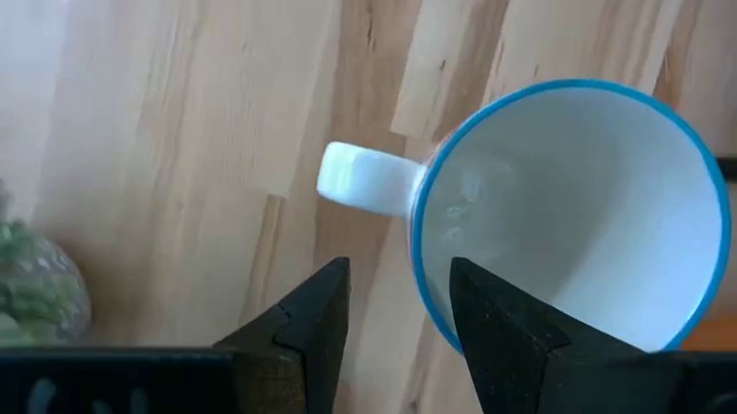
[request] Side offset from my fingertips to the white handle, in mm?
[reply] 10 millimetres to the left
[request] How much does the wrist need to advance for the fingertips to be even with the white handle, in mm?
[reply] 5 millimetres
